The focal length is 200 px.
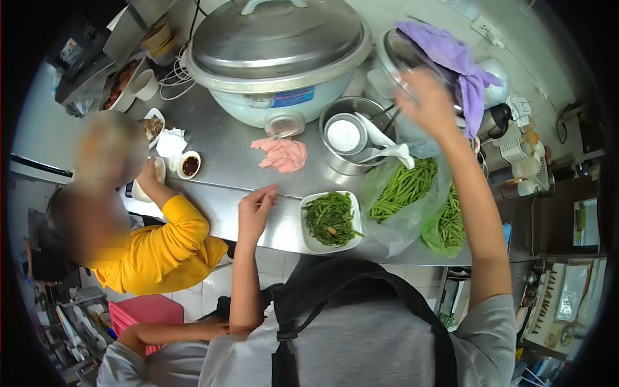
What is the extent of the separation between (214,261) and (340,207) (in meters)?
0.595

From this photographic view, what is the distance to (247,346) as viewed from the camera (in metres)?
0.195

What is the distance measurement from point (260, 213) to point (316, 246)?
0.636ft

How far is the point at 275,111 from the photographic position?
41.3 cm

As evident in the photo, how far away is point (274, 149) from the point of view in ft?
1.741

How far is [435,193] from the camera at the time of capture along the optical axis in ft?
1.469

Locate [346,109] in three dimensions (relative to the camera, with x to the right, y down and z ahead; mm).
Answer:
(105, -276, 539)

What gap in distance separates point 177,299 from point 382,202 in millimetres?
1653

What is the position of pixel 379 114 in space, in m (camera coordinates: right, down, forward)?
(0.182, -0.234, 0.471)

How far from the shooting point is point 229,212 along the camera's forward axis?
1.743 feet

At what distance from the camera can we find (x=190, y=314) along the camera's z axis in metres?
1.216

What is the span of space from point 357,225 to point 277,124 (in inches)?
12.62

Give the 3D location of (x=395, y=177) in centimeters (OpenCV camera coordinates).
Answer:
(20.9, -6.1, 45.7)

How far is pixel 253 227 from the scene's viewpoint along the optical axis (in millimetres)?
366

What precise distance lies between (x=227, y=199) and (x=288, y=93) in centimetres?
34.2

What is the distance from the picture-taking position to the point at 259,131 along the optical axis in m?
0.560

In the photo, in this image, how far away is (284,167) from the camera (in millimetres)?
536
